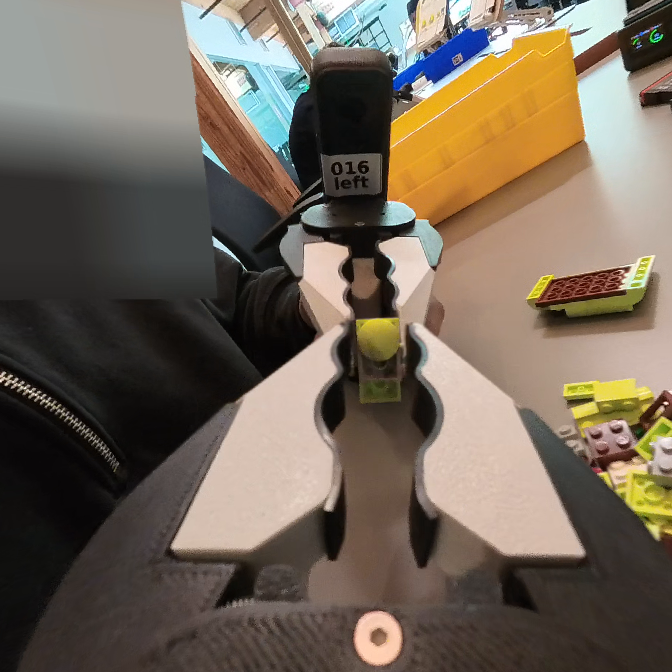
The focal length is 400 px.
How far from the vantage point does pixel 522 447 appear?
0.253ft

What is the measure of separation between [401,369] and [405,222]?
0.124 meters

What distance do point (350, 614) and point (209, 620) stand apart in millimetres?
18

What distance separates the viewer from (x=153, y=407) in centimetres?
25.2

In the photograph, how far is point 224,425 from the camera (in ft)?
0.296

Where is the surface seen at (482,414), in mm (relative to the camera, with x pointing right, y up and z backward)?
(34, -18, -87)

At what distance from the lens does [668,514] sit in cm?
11.4

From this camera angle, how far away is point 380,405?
0.912 feet

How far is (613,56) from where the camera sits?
22.43 inches

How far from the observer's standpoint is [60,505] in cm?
19.4

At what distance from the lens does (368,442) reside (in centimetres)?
25.6

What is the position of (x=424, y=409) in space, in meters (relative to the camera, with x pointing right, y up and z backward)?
(0.024, -0.020, -0.103)

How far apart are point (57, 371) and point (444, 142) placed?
1.288 ft

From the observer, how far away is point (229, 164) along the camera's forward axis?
1856 mm

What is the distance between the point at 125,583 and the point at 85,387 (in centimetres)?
19.5

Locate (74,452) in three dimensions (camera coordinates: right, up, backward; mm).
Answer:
(-123, -57, -205)

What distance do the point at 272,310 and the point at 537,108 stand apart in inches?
13.01
